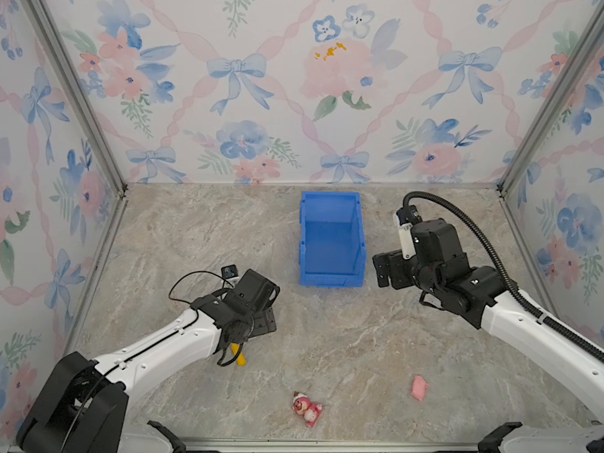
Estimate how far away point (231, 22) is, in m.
0.895
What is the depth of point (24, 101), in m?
0.829
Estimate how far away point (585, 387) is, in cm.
45.6
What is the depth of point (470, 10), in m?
0.871
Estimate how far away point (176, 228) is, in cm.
112.9
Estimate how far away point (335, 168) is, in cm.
122.1
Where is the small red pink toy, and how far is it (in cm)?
(311, 411), 79.5 cm
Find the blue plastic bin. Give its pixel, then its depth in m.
(324, 217), 1.112 m
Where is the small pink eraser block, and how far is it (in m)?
(419, 386), 0.837 m
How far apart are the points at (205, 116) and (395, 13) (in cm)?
52.4
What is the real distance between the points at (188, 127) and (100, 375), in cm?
78.7
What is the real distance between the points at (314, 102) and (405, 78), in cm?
23.1
